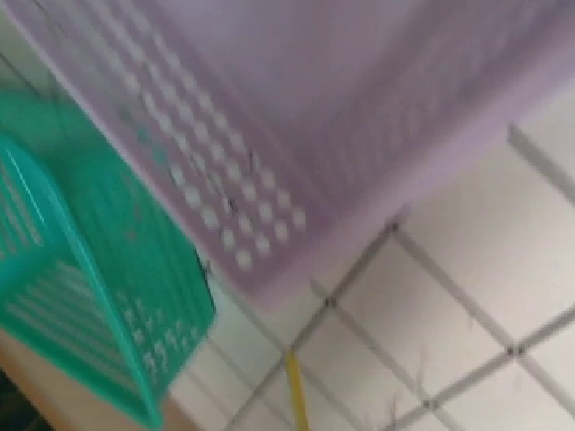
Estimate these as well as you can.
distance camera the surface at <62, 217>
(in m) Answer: about 0.39 m
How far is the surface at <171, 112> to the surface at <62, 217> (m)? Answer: about 0.10 m
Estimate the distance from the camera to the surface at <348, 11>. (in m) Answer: about 0.30 m
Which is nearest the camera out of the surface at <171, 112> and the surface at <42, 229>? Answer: the surface at <171, 112>
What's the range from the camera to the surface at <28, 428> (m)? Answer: about 0.78 m
